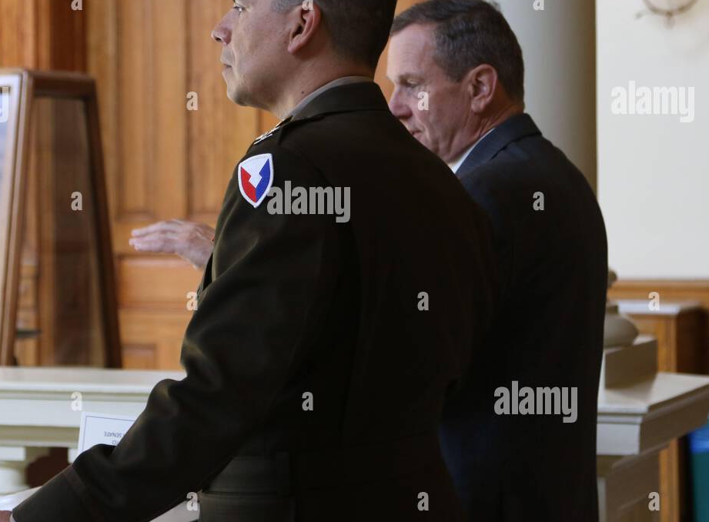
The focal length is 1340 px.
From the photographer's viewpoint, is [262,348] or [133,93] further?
[133,93]

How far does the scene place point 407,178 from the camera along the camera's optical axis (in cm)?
139

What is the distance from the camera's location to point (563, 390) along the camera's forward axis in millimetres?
1854

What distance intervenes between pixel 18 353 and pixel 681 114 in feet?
10.1

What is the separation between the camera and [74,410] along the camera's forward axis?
2285 millimetres

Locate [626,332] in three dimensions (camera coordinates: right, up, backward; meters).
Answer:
(0.54, -0.14, -2.67)

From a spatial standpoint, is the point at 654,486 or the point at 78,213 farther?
the point at 78,213

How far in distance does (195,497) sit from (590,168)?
1.28 metres

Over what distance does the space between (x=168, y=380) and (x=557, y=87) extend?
4.93ft

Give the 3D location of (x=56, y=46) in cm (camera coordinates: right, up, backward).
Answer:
(-131, 95, -585)

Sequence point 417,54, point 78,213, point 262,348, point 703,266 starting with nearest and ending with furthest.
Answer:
point 262,348, point 417,54, point 78,213, point 703,266

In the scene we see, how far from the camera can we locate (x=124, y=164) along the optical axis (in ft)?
19.9

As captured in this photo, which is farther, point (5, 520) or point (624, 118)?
point (624, 118)

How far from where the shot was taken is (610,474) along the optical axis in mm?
2348

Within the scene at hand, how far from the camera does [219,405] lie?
123cm

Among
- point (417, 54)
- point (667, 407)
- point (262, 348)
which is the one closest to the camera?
point (262, 348)

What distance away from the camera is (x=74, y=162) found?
3303 millimetres

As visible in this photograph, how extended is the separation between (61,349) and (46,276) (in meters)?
0.27

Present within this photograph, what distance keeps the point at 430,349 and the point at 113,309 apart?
2.06 m

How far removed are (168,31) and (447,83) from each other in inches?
168

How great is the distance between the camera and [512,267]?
5.99 ft

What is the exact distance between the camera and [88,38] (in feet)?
19.9

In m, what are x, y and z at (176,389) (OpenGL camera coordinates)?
(-0.16, -0.12, -1.24)
